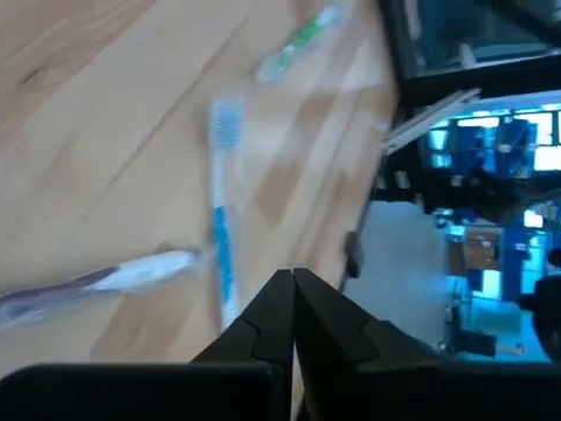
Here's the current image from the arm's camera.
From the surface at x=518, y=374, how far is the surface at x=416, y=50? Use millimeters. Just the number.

611

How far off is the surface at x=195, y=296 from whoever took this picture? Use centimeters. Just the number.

22.7

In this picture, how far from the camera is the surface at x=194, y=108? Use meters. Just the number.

0.221

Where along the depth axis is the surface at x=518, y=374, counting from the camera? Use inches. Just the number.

1.4

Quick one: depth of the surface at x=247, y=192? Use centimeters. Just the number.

26.9

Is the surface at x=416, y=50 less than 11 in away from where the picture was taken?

No

